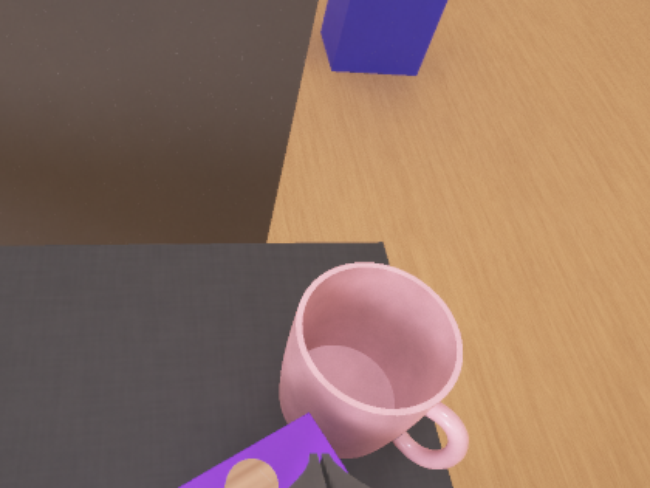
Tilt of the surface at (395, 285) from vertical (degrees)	0
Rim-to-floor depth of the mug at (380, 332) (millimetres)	83
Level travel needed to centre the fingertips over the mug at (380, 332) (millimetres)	102
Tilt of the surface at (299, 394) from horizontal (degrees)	88
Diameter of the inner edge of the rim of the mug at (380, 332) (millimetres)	79
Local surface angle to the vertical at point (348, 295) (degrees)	1
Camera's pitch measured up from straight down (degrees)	40
